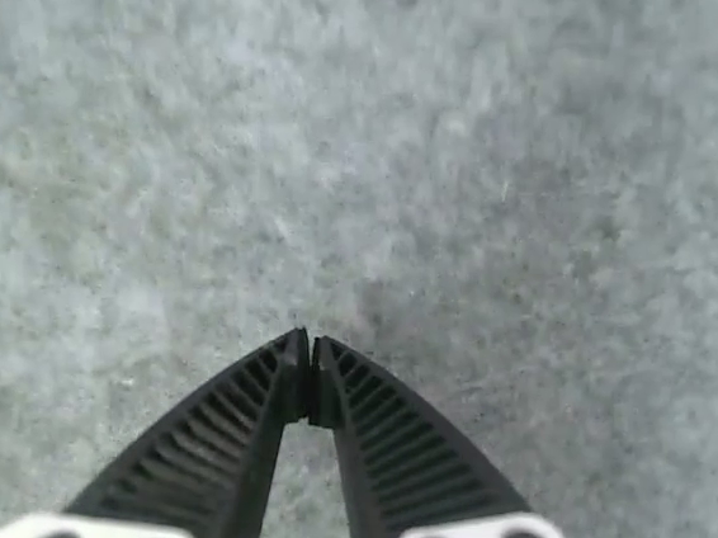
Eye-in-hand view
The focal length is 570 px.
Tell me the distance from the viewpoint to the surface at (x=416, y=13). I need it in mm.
Close to 148 mm.
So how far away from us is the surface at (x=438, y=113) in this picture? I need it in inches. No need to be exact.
It's about 6 in away.
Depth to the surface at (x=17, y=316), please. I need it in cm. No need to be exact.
Depth: 14 cm.
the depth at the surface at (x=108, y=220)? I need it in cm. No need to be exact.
About 14 cm.
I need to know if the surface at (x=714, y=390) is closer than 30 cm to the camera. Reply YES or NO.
YES
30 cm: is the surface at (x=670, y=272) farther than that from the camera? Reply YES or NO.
NO
